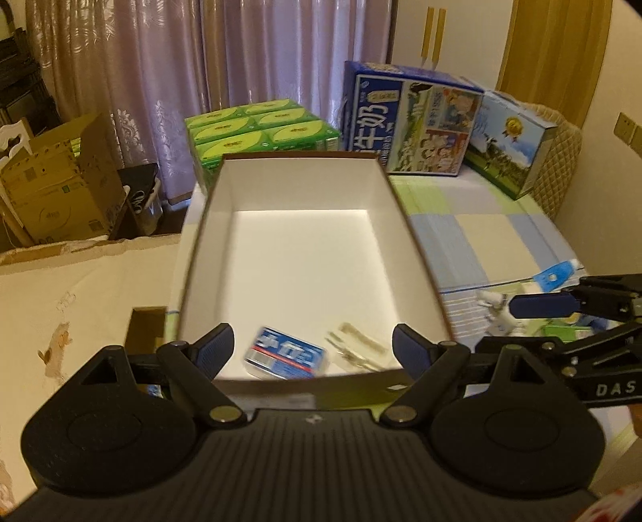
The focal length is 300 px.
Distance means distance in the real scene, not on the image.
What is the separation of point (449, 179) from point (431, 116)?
0.170m

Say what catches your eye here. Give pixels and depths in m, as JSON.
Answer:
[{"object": "long open box", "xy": [305, 257], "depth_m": 0.449}]

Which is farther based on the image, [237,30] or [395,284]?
[237,30]

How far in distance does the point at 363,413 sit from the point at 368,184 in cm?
46.0

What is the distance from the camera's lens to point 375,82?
455 millimetres

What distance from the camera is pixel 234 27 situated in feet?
3.329

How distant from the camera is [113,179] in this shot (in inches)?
38.28

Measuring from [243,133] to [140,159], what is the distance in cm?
127.8

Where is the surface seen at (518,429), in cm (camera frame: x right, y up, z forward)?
(4.4, -3.8, 4.5)

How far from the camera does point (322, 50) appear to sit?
116.7 cm

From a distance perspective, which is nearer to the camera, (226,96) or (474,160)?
(474,160)

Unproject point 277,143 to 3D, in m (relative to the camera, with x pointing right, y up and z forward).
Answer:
(-0.063, 0.195, 0.496)

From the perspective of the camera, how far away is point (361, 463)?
0.046 m

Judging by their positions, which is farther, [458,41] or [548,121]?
[458,41]

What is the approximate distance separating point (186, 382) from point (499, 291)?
484mm

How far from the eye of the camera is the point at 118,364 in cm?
7.3

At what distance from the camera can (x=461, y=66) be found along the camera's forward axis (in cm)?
73.1

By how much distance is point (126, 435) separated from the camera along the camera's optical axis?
0.045m
